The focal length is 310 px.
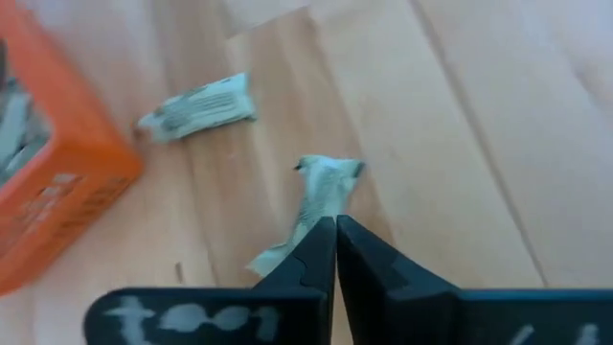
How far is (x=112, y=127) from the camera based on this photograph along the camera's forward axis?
153mm

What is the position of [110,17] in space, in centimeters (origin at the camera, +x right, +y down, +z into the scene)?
(-11.4, -9.1, 17.7)

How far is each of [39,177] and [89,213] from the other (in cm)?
5.0

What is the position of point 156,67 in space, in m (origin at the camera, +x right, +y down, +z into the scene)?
(-0.081, -0.057, 0.163)

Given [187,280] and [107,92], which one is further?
[107,92]

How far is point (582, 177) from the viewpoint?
11.2 cm

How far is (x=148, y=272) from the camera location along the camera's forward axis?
14.2cm

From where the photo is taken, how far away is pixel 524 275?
0.111m

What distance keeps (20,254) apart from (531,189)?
0.673 ft

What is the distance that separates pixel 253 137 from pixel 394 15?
0.085 metres

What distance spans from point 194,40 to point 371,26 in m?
0.090

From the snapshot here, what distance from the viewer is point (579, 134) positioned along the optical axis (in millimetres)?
115

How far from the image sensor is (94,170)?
0.120 meters

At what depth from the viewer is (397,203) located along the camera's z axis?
0.125 metres

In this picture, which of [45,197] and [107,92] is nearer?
[45,197]

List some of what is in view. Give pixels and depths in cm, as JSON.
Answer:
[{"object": "tray", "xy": [57, 182], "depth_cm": 10.9}, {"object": "crumpled packet", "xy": [325, 187], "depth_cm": 12.6}]

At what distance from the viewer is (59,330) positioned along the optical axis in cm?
14.7

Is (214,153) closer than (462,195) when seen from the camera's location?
No
